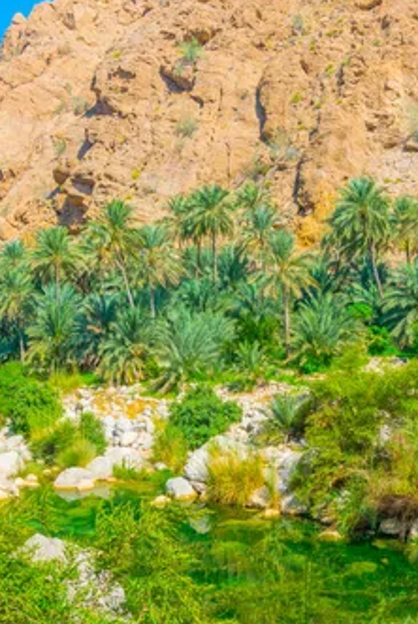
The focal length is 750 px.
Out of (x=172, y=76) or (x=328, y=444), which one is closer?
(x=328, y=444)

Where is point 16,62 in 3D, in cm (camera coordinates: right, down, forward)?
(-2025, -2617, 7745)

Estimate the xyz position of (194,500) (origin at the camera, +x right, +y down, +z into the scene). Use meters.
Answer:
(-0.38, 5.05, 20.70)

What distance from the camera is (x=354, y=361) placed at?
2092 centimetres

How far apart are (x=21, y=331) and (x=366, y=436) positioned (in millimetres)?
25208

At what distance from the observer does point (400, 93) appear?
53407 millimetres

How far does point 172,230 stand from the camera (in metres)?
42.3

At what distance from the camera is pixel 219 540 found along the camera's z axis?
57.2 feet

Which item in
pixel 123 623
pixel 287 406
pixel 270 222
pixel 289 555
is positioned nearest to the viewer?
pixel 123 623

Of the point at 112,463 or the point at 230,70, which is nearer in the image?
the point at 112,463

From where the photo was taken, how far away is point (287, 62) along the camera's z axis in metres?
56.9

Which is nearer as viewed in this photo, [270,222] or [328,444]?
[328,444]

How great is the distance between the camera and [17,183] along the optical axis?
220ft

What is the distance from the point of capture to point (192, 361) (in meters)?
30.0

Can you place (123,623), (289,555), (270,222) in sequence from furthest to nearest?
(270,222) → (289,555) → (123,623)

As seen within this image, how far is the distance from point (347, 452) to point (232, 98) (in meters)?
44.8

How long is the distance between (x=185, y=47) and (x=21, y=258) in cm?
2652

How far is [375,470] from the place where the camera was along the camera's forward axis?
17524 millimetres

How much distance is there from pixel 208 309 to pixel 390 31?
31868mm

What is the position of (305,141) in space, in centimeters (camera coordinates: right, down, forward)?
(698, -1228, 5337)

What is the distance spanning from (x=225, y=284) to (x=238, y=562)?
2601 cm

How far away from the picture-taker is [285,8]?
62.4 m

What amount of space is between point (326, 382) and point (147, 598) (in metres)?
12.5
